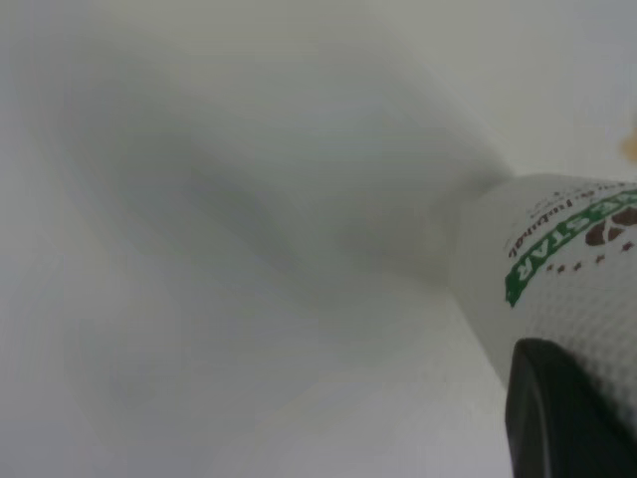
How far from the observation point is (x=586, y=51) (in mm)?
246

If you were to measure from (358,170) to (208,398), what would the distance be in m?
0.109

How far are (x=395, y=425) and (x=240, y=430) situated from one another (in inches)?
2.54

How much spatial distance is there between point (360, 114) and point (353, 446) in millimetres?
137

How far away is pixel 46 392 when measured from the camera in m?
0.233

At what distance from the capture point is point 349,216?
0.248 meters

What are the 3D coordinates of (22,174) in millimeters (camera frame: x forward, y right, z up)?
(227, -112, 26)

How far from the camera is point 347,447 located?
254 millimetres

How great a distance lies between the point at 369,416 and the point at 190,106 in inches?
5.70

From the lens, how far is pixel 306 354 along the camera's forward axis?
0.816 ft

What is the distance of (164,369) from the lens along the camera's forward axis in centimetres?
24.0

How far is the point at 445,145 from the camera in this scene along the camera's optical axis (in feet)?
0.812

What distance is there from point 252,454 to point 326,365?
0.152ft

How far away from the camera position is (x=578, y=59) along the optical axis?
9.70 inches

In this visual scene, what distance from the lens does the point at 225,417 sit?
9.65 inches

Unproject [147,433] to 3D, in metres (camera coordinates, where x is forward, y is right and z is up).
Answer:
(0.241, -0.069, -0.073)

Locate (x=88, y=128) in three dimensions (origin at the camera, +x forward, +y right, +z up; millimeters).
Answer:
(230, -89, 44)

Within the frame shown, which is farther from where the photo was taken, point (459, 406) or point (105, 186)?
point (459, 406)

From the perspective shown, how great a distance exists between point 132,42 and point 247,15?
0.145ft
